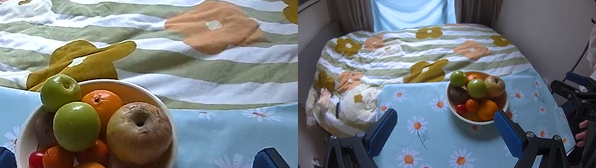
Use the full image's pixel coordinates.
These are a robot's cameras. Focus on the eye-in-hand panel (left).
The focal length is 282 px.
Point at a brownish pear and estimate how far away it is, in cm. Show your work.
Position in the image: (140, 133)
Endpoints: (105, 133), (173, 133)
Apparent size = 173 - 105 = 68 px
Real size ~ 7.2 cm
Depth = focal length * real size / apparent size = 282 * 7.2 / 68 = 29.9 cm
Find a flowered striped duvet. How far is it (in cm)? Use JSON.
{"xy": [132, 24], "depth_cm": 85.4}
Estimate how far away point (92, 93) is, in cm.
35.2
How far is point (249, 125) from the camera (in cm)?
35.5
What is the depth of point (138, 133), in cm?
28.5
